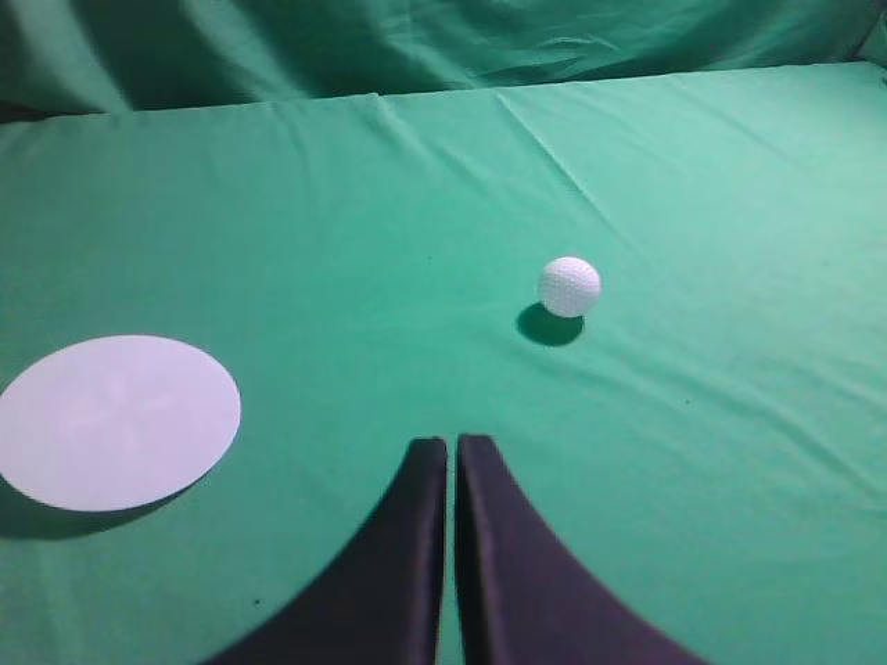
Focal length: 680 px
<question>Which vertical edge of the picture, right or left, is nearest to the round white plate near (115, 421)?
A) right
B) left</question>
<answer>B</answer>
<question>If the round white plate near (115, 421) were knocked straight sideways toward the closer of the photo's left and right edges, which edge would it head for, left or right?
A) right
B) left</question>
<answer>B</answer>
